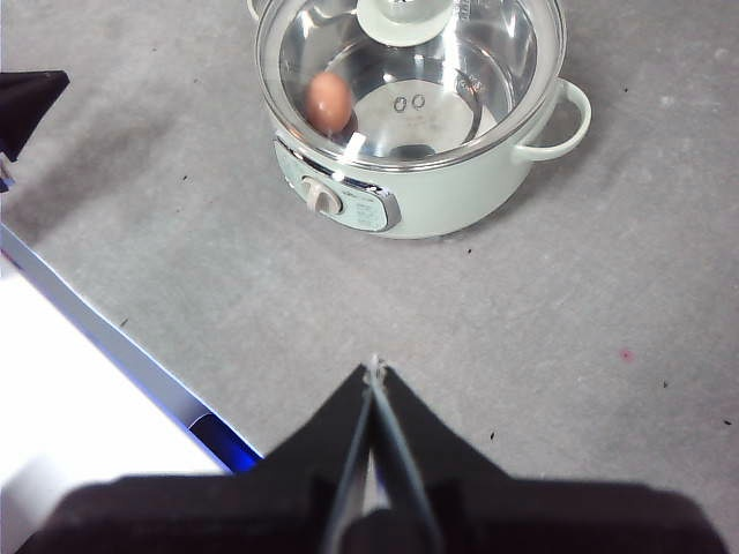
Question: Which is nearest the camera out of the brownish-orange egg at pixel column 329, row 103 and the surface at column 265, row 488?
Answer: The surface at column 265, row 488 sits closer.

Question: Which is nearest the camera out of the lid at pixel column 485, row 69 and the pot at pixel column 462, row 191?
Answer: The pot sits closer.

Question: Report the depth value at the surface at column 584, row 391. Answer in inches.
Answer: Maybe 17in.

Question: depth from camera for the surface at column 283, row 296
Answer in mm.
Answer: 484mm from the camera.

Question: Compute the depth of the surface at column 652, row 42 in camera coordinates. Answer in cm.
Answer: Maybe 55cm.

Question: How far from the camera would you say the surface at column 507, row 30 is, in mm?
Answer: Somewhere near 439mm.

